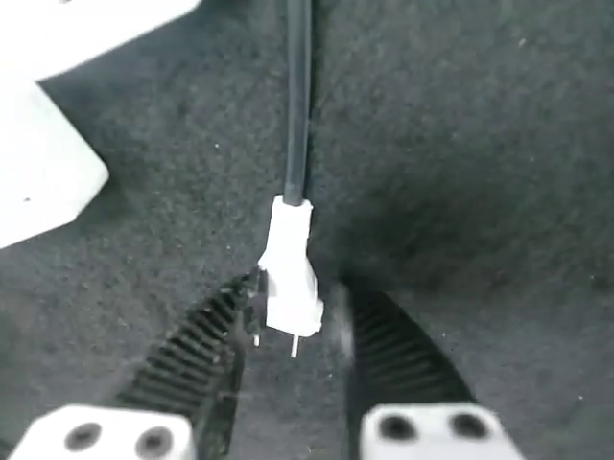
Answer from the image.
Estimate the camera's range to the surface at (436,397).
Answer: Estimated at 3.2 inches.
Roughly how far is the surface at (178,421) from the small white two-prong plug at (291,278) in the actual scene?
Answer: About 2.1 inches, straight-line.
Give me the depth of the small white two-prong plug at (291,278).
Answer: I'd estimate 4.8 inches.
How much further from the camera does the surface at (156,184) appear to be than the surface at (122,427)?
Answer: About 1.5 inches.
